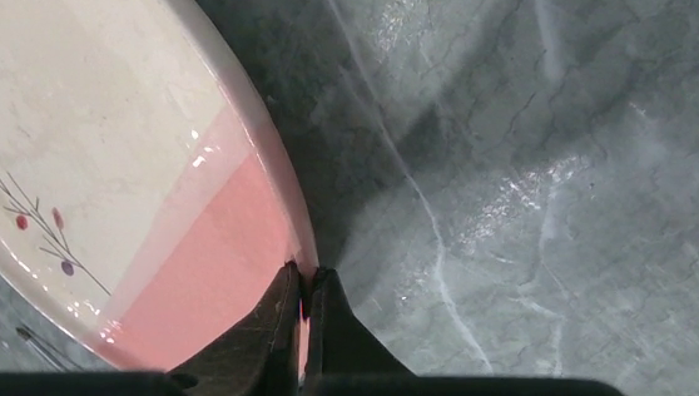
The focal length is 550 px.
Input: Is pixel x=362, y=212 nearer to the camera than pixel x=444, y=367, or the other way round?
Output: Of pixel x=444, y=367 and pixel x=362, y=212, the camera is closer to pixel x=362, y=212.
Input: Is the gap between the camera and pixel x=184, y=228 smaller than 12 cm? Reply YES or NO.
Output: NO
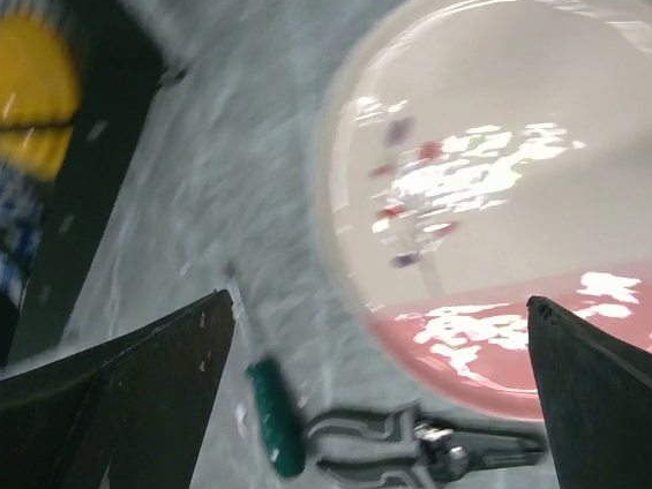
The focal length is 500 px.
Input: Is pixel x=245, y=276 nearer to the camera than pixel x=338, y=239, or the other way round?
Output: Of pixel x=338, y=239 and pixel x=245, y=276, the camera is closer to pixel x=338, y=239.
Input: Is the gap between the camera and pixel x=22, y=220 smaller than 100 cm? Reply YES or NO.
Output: YES
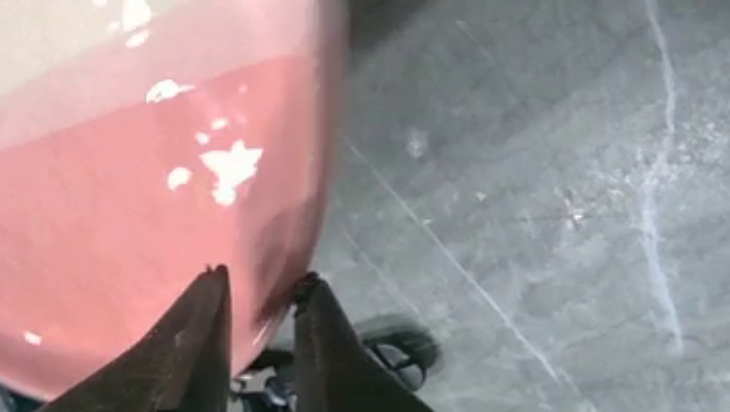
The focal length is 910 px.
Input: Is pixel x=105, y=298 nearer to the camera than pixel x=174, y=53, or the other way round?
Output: Of pixel x=174, y=53 and pixel x=105, y=298, the camera is closer to pixel x=174, y=53.
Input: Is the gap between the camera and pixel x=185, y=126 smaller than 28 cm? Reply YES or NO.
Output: YES
